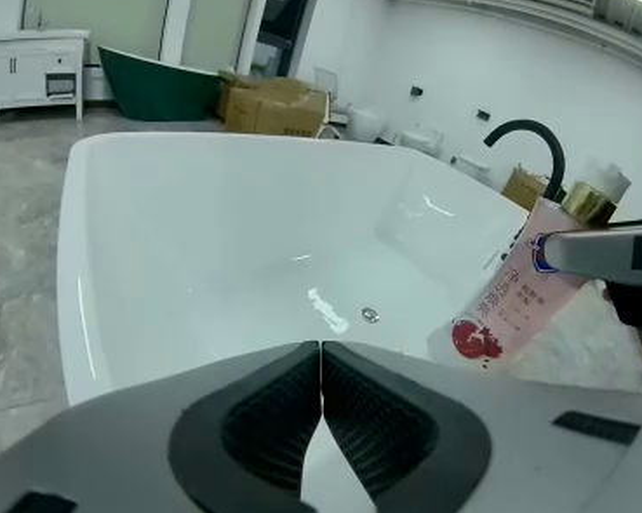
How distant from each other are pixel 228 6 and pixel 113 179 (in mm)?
3312

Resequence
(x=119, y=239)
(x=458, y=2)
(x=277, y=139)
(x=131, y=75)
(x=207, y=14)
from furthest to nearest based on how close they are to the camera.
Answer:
(x=458, y=2) → (x=207, y=14) → (x=131, y=75) → (x=277, y=139) → (x=119, y=239)

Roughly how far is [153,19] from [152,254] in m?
3.081

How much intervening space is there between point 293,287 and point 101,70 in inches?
117.09

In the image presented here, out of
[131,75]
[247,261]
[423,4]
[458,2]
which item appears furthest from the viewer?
[423,4]

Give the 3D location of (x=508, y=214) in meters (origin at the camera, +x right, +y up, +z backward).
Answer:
(0.848, 0.168, -1.030)

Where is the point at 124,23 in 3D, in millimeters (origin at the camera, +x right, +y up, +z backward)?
(-2056, 2337, -1672)

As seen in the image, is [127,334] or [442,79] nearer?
[127,334]

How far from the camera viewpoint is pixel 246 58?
8.765 feet

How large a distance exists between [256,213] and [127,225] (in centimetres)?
37.2

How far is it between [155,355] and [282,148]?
2.216ft

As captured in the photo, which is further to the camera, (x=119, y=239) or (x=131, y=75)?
(x=131, y=75)

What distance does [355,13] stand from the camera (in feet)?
9.645

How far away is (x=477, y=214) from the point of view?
111.2 cm

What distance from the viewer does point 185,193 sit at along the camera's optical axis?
609 millimetres

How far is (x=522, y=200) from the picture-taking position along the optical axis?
2.201 meters

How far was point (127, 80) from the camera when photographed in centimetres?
167.4

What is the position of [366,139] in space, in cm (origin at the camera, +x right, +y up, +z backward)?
(71.1, 179.8, -377.7)

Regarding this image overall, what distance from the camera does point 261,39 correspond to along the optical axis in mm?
2736

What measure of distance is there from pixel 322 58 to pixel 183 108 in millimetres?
2265

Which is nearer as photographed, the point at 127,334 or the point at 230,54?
the point at 127,334

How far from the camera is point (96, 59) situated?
67.84 inches

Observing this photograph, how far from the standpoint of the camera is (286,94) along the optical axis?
2.119 meters
